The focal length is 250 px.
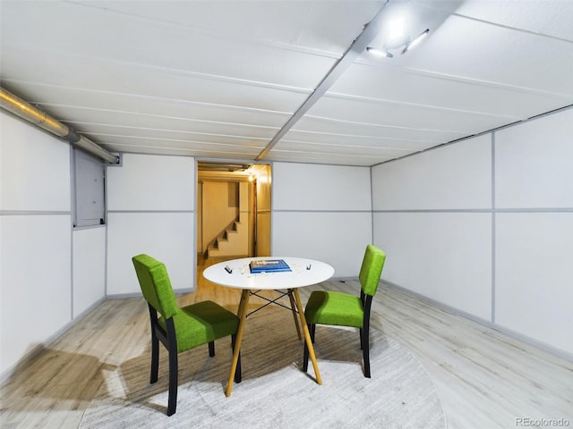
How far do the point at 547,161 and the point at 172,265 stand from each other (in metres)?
4.80

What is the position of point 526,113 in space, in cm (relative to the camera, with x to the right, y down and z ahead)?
(225, -94, 232)

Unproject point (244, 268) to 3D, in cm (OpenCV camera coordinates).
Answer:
(-37, 48, 221)

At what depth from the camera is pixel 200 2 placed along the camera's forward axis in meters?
1.10

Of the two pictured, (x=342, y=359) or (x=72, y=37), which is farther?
(x=342, y=359)

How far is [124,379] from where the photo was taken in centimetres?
191

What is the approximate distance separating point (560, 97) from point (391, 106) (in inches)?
51.1

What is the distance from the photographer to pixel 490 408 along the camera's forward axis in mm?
1626

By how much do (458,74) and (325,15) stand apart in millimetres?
1079

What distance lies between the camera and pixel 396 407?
1.63m

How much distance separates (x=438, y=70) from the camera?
1.61 m

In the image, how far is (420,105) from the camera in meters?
2.13

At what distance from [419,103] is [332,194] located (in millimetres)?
2704

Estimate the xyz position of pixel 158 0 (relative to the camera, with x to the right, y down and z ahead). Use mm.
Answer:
(-556, -934, 1079)

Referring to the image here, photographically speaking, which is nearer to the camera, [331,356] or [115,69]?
[115,69]

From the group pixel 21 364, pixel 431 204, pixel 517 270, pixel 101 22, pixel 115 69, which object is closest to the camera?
pixel 101 22

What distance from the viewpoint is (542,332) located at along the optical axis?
234 centimetres

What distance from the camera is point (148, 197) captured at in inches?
153

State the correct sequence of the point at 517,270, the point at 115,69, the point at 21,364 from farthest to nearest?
the point at 517,270 → the point at 21,364 → the point at 115,69

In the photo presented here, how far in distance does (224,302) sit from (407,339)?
242 cm

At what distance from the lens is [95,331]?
2.69m

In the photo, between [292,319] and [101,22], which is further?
[292,319]

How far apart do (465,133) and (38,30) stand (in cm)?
374
